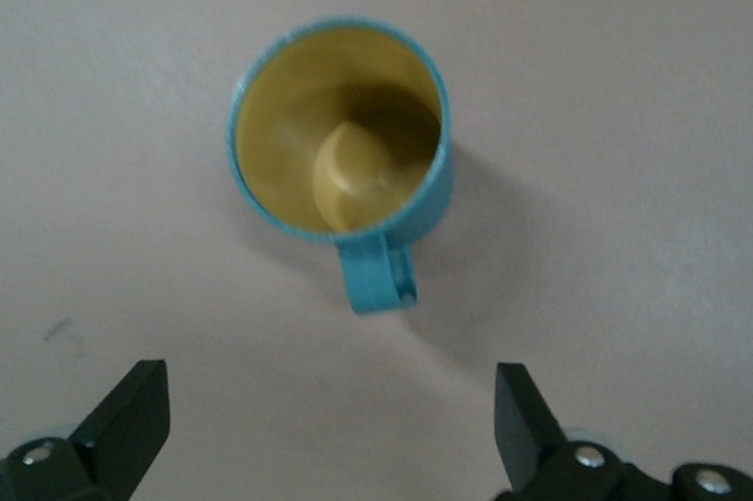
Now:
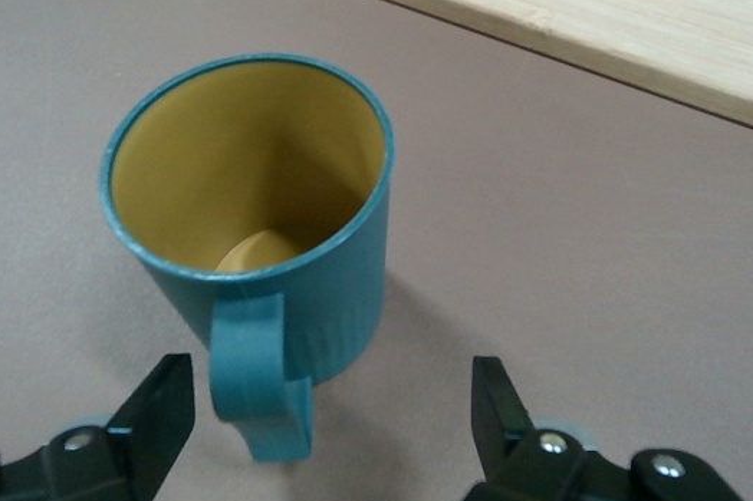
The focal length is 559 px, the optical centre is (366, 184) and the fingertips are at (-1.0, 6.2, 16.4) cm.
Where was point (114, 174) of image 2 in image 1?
[237, 155]
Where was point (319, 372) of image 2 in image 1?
[412, 239]
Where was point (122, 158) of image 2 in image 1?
[239, 143]
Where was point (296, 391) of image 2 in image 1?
[399, 261]
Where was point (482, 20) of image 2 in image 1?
out of view
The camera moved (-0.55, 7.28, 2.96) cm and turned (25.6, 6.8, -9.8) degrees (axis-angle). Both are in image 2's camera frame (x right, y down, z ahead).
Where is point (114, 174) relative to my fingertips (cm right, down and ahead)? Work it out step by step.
Same point in image 1: (237, 155)
Lens distortion: small
With the camera's turn undone = (237, 155) rotated by (-25.6, -6.8, 9.8) degrees = (136, 388)
Parallax in y = 388 - 174 = 214 px
Pixels from centre = 388 - 184 = 204 px
Depth = (focal length * move down - pixels from centre * move ahead) / parallax = (559 * 7.28 - 204 * 2.96) / 214 = (4069.52 - 603.84) / 214 = 3465.68 / 214 = 16.2 cm
Right of the camera = (x - centre x) * depth / focal length = (114 - 366) * 16.2 / 559 = -7.3 cm
Down from the camera = (y - centre y) * depth / focal length = (174 - 184) * 16.2 / 559 = -0.3 cm
From the fingertips = (right, down, depth) - fingertips = (-7.3, -0.3, 16.2) - (-1.0, 6.2, 16.4) = (-6.3, -6.5, -0.2) cm
Would the fingertips close on that exact spot? no
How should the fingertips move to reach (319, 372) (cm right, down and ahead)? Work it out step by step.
Same point in image 1: (412, 239)
Lens distortion: small
With the camera's turn undone = (412, 239) rotated by (-25.6, -6.8, 9.8) degrees = (311, 524)
Parallax in y = 524 - 372 = 152 px
Pixels from centre = 524 - 184 = 340 px
Depth = (focal length * move down - pixels from centre * move ahead) / parallax = (559 * 7.28 - 340 * 2.96) / 152 = (4069.52 - 1006.4) / 152 = 3063.12 / 152 = 20.2 cm
Right of the camera = (x - centre x) * depth / focal length = (319 - 366) * 20.2 / 559 = -1.7 cm
Down from the camera = (y - centre y) * depth / focal length = (372 - 184) * 20.2 / 559 = 6.8 cm
From the fingertips = (right, down, depth) - fingertips = (-1.7, 6.8, 20.2) - (-1.0, 6.2, 16.4) = (-0.7, 0.6, 3.8) cm
Would the fingertips close on that exact spot? no
